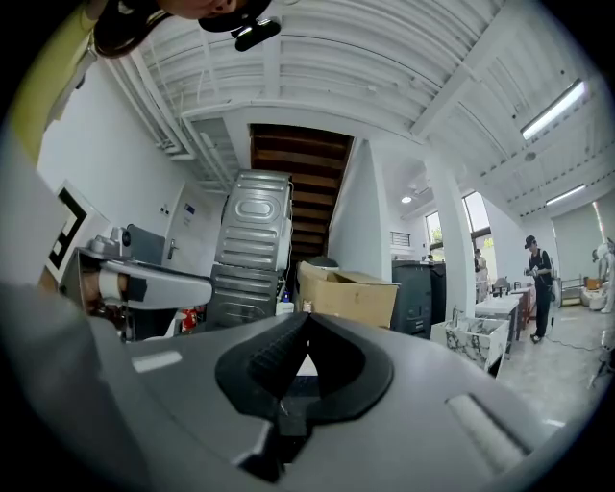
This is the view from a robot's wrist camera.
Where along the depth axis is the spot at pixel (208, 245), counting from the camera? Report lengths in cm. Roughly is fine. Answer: 298
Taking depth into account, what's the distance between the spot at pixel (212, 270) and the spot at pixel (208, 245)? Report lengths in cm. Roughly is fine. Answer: 263
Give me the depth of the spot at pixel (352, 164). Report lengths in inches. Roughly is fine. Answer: 77
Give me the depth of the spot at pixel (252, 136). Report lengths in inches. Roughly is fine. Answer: 58
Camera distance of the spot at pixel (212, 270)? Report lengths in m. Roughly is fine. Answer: 0.95
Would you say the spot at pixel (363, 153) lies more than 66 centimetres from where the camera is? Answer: Yes
